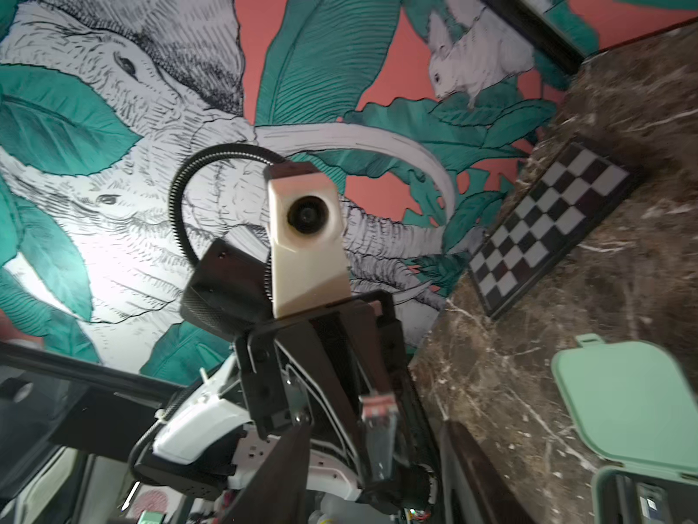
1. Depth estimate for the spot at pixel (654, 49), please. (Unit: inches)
Depth: 15.8 inches.
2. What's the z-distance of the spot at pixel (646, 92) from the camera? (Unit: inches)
15.4 inches or so.
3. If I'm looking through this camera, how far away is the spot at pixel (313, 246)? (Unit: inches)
Somewhere near 6.3 inches.
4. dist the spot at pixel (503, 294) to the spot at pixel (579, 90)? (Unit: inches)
They're about 15.1 inches apart.
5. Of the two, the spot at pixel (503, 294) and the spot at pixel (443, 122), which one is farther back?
Looks like the spot at pixel (443, 122).
